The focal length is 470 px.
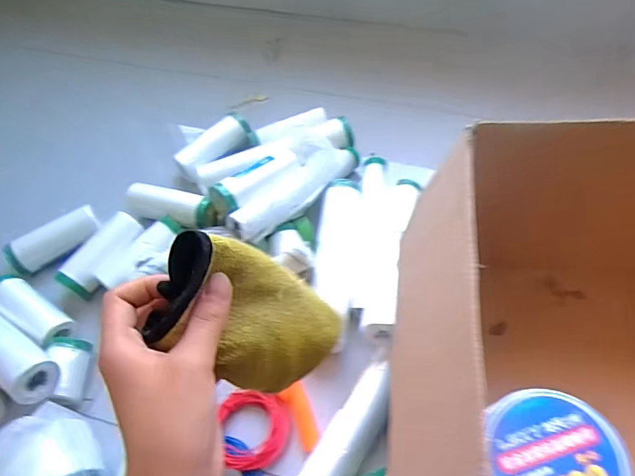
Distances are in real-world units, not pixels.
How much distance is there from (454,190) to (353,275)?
0.309 metres

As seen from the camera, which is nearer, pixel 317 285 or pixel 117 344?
pixel 117 344

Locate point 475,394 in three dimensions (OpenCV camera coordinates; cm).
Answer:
(13.7, 13.6, 39.9)

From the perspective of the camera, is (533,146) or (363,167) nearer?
(533,146)

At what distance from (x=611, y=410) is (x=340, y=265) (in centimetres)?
48.8

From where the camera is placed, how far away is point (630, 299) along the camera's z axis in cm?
73.6

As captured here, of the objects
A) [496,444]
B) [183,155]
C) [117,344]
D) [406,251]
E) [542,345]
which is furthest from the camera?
[183,155]

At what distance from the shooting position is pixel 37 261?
992 millimetres

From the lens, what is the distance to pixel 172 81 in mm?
2104

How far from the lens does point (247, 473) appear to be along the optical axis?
681 millimetres

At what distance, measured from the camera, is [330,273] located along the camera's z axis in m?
0.812

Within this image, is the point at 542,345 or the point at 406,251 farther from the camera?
the point at 542,345

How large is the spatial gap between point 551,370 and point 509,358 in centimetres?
7.0

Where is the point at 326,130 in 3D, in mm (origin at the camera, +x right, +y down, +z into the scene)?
(19, -218, 977)

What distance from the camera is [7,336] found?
77.3 centimetres

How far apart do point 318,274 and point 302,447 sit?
0.277m

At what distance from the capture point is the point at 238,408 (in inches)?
28.84

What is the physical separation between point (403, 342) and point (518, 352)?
0.278 meters

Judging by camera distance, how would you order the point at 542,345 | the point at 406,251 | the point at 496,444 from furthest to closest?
the point at 542,345 > the point at 406,251 > the point at 496,444

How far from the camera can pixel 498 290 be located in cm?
77.7

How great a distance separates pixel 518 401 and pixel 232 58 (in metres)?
2.172

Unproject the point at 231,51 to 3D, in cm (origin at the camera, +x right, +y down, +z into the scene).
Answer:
(-38.9, -84.5, 222.7)

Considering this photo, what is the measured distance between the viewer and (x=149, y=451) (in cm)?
21.7
